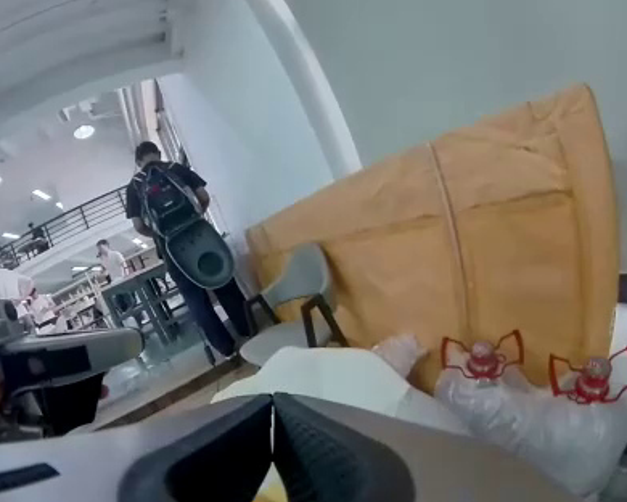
How far away from the viewer does the armchair near (306, 275) sit, in feet? 4.1 ft.
Say how far the armchair near (306, 275) is from point (122, 411). I need it in feet. 5.5 ft.
Tell me the distance between point (349, 330) and point (156, 311). I need it in feet. 6.7 ft.
point (243, 168) vs point (393, 361), which is further away Point (243, 168).
